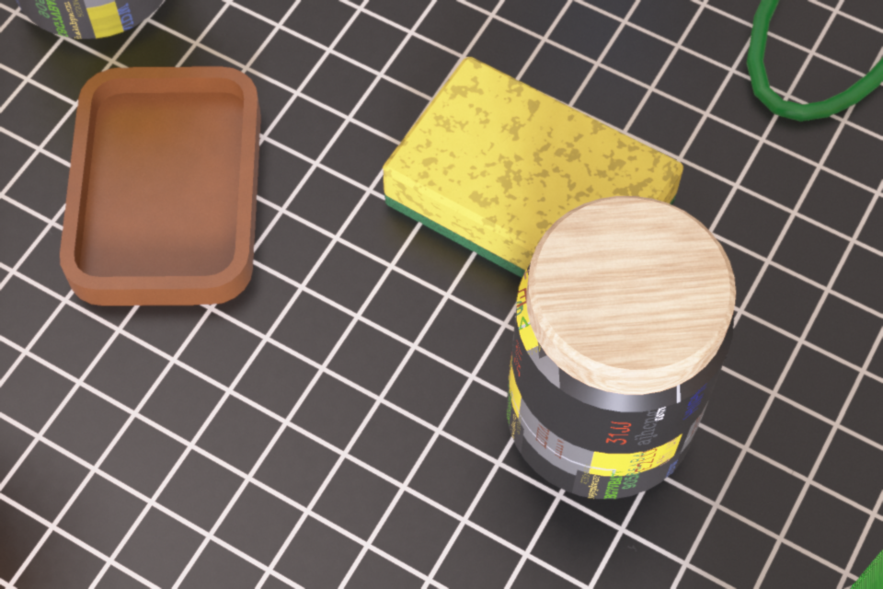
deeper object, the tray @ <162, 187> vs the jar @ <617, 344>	the tray
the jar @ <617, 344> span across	6.5 centimeters
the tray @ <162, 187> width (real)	7.1 centimeters
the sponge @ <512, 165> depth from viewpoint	55.8 centimeters
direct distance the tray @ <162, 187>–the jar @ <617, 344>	21.9 centimeters
